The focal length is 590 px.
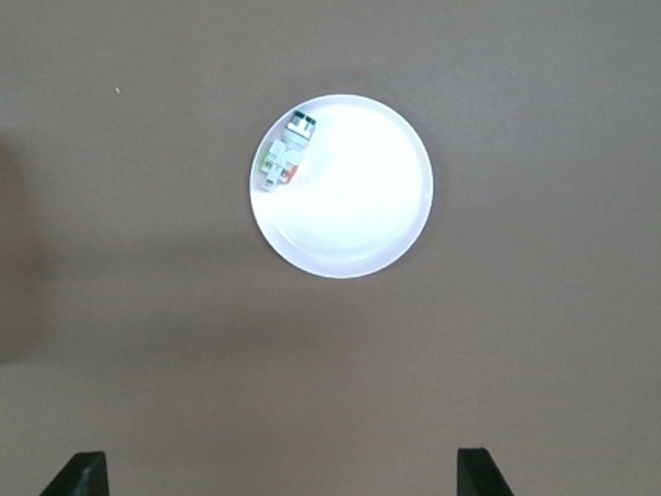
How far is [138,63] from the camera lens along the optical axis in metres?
0.605

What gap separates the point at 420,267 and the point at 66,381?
41.0cm

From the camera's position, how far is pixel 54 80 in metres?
0.610

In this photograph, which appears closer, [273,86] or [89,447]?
[273,86]

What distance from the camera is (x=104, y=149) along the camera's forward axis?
2.027 feet

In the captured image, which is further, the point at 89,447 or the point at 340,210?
the point at 89,447

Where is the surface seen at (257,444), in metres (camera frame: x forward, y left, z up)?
(0.657, 0.081, -0.219)

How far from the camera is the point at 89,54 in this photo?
0.605 m

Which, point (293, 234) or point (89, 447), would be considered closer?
point (293, 234)

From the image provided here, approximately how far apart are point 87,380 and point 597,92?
2.037 ft

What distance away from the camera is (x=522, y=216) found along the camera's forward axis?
0.615 meters

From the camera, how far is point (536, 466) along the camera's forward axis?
2.135 feet

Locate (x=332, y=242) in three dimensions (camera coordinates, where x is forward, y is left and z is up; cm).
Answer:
(62.0, -0.2, 0.6)

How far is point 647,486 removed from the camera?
2.133 feet

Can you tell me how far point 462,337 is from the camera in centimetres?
63.4

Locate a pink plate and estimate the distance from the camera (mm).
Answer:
(366, 236), 618 mm

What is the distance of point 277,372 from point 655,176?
0.444 m

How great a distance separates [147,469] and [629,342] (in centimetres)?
54.6
